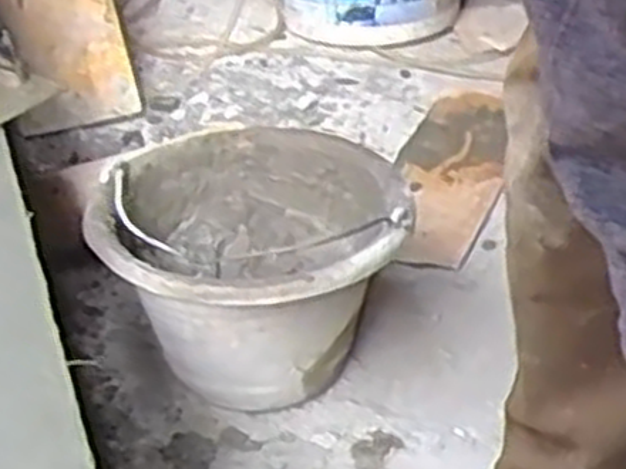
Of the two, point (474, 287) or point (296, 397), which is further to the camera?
point (474, 287)

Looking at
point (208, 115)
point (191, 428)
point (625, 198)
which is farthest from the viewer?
point (208, 115)

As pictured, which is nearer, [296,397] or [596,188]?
[596,188]

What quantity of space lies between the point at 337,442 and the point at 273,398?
63 mm

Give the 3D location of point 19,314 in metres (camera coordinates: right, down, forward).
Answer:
(-0.176, 0.048, 0.638)

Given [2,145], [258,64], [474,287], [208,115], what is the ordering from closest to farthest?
[2,145] → [474,287] → [208,115] → [258,64]

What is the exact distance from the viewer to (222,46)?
5.024ft

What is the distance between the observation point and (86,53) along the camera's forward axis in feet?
4.417

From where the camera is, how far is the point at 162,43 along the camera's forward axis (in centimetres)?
156.1

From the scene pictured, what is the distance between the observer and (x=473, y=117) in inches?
52.98

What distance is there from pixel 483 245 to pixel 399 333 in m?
0.168

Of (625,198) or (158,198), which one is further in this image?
(158,198)

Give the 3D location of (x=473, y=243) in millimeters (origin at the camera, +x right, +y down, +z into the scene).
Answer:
(164, 10, 1113)

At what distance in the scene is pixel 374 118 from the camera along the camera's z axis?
4.506ft

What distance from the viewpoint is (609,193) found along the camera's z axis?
0.294 metres

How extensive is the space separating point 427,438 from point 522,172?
14.48 inches

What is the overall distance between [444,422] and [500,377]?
2.96 inches

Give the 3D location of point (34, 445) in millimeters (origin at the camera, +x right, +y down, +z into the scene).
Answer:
(-140, 106, 534)

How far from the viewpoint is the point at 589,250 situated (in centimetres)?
57.7

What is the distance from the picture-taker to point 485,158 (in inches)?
49.84

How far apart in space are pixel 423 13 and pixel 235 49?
10.57 inches

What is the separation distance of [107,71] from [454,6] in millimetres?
533

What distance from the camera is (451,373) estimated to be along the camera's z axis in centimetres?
93.8
